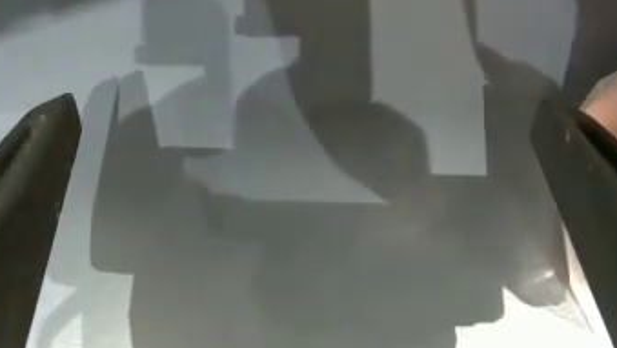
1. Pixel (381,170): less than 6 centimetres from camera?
no
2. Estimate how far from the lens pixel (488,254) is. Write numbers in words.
fifteen centimetres
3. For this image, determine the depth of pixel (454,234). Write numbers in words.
sixteen centimetres
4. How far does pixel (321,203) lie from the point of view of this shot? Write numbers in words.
sixteen centimetres
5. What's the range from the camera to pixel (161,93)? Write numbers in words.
sixteen centimetres
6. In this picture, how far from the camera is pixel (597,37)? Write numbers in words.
sixteen centimetres
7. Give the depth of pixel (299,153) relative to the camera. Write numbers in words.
sixteen centimetres
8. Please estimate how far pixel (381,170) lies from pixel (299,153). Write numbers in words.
two centimetres
